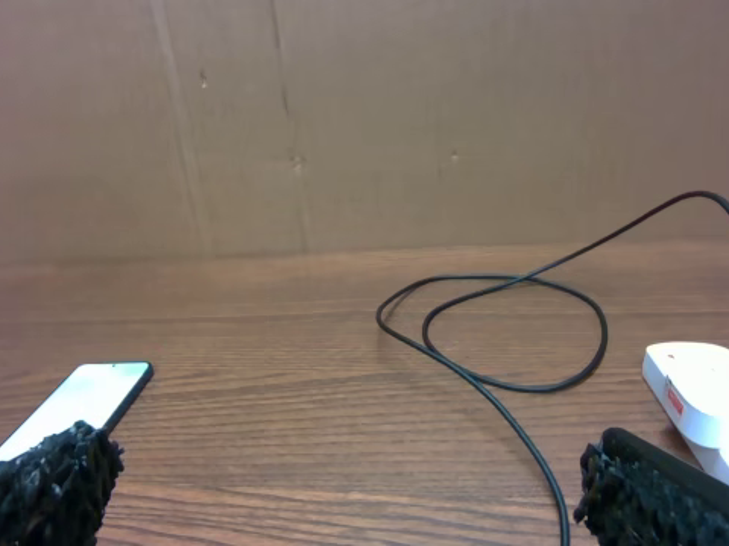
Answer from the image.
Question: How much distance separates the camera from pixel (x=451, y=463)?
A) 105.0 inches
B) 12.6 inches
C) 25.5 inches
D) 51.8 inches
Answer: B

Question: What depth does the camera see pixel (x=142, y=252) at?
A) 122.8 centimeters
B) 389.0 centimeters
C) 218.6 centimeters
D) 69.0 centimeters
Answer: D

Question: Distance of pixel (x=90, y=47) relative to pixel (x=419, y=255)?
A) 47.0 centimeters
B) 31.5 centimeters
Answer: A

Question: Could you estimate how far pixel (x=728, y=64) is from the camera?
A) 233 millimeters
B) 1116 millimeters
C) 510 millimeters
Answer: C

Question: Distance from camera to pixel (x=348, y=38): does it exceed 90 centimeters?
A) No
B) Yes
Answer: A

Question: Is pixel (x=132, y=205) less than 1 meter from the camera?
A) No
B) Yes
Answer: B

